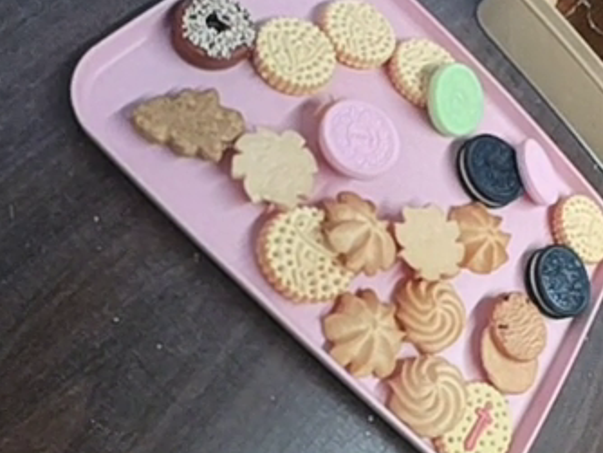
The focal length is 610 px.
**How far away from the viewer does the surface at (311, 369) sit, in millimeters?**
283 mm

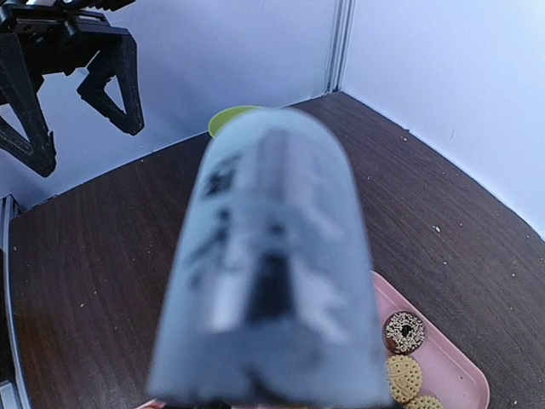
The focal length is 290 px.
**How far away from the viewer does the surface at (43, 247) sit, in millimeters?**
293 mm

